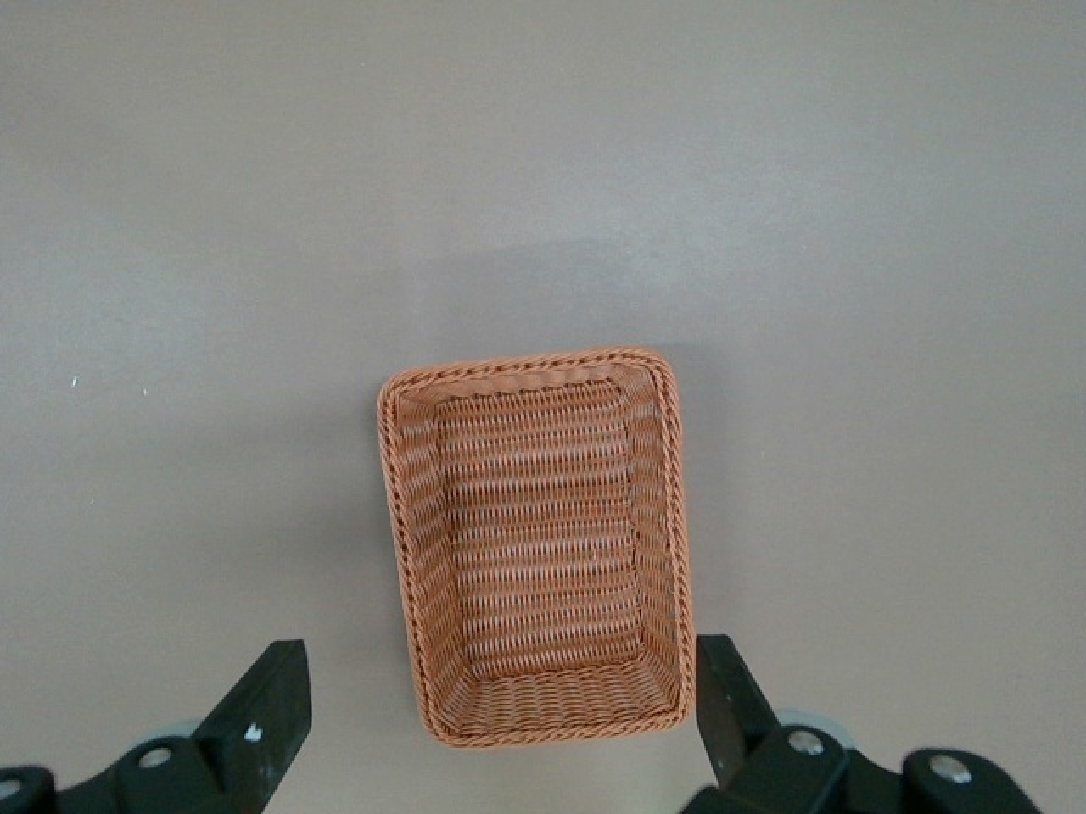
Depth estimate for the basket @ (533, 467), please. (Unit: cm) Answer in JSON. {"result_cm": 59.2}
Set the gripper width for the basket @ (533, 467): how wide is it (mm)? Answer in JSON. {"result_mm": 238}
